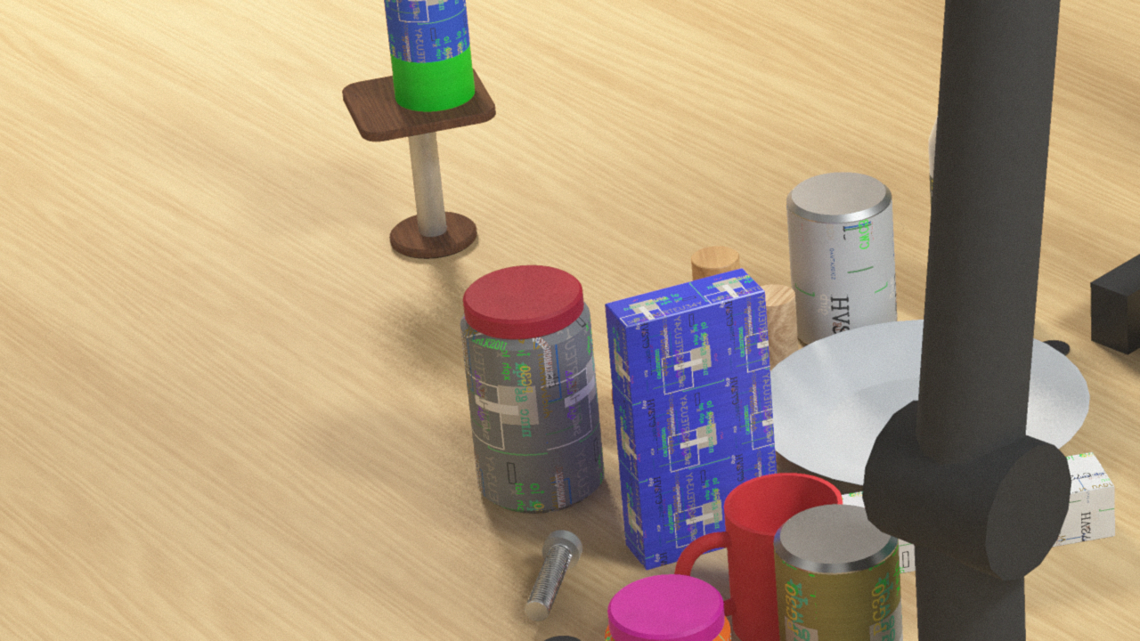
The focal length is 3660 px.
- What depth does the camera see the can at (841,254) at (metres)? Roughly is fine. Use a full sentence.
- The distance from the camera to the can at (841,254) comes out to 2.5 m.
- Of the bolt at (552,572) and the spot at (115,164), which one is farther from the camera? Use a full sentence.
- Looking at the spot at (115,164) and the bolt at (552,572), the one further back is the spot at (115,164).
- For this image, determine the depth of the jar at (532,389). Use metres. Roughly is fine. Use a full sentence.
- In camera coordinates, the jar at (532,389) has a depth of 2.4 m.
